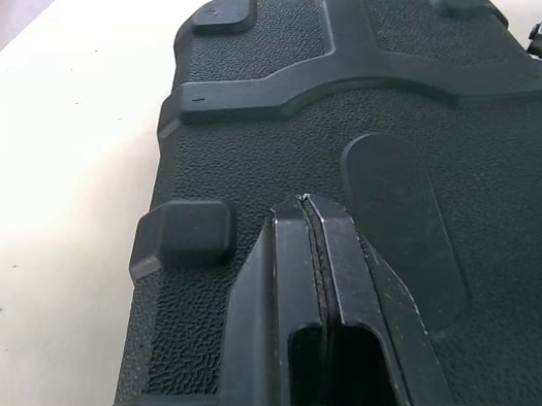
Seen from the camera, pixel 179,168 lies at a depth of 0.114 metres.
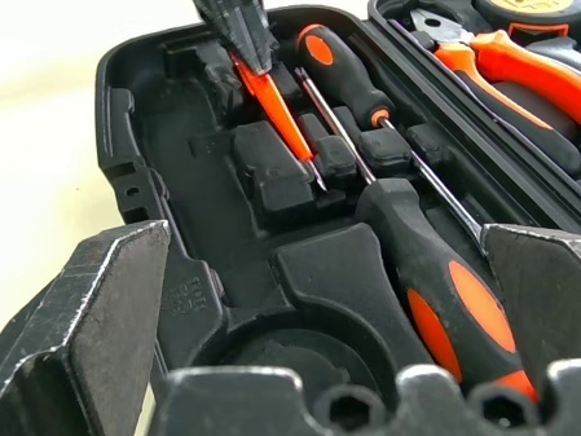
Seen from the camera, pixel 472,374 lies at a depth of 0.144 metres.
